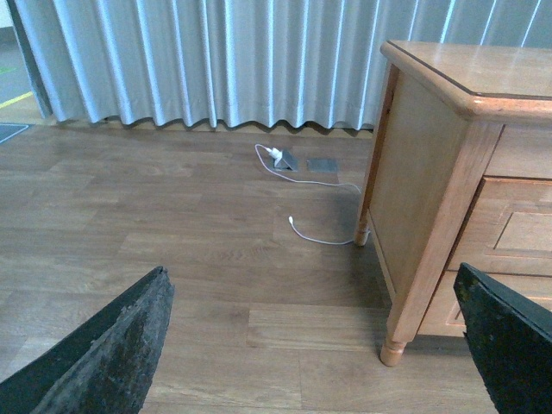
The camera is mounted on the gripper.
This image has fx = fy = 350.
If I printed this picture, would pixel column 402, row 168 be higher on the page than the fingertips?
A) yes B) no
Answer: A
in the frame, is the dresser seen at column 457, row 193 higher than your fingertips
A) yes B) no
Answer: A
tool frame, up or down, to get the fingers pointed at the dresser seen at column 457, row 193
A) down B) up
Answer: A
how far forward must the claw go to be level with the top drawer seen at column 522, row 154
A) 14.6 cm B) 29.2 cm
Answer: B
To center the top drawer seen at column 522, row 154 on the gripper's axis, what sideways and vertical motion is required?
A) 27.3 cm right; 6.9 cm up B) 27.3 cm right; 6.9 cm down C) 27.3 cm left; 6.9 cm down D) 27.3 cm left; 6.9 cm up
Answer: B
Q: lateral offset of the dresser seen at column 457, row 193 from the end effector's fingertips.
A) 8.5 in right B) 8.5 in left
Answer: A
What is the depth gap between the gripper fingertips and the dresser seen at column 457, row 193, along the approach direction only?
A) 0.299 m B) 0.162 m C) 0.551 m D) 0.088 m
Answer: A
